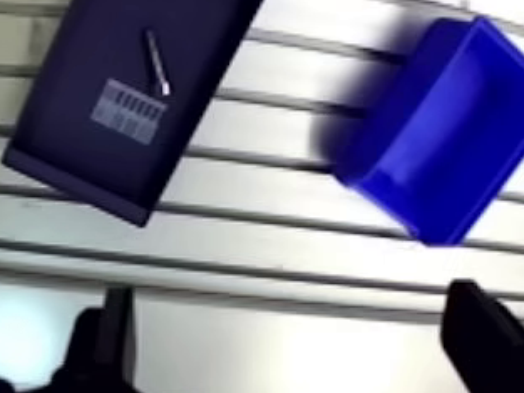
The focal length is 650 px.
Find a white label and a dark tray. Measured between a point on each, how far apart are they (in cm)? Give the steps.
White label: pixel (131, 114), depth ~ 49.7 cm
Dark tray: pixel (193, 7), depth ~ 46.9 cm
Gap in the image plane ~ 9.2 cm
Depth gap = 49.7 - 46.9 = 2.8 cm
Total distance = sqrt(gap in the image plane**2 + depth gap**2) = sqrt(9.2**2 + 2.8**2) = 9.6 cm
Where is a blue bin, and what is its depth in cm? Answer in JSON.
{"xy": [459, 114], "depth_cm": 50.8}
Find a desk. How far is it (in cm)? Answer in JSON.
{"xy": [310, 256], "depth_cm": 55.2}
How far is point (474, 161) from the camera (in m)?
0.487
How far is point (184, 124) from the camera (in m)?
0.497
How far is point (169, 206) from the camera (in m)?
0.538
